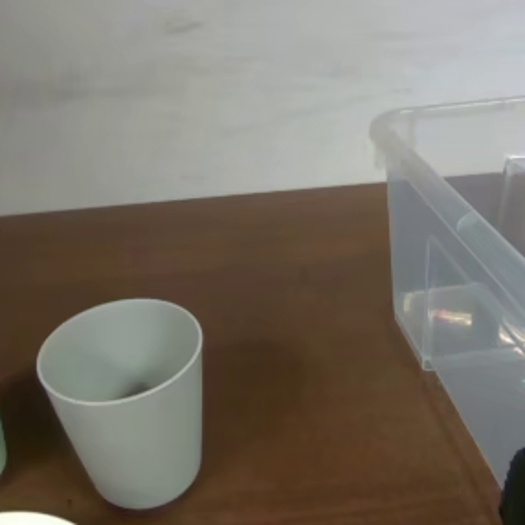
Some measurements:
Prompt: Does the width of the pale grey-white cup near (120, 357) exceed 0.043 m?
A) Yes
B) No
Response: A

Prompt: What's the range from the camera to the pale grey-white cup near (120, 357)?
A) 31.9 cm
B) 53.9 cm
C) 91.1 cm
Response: A

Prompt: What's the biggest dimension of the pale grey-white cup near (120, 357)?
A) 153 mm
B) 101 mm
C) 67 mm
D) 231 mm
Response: B

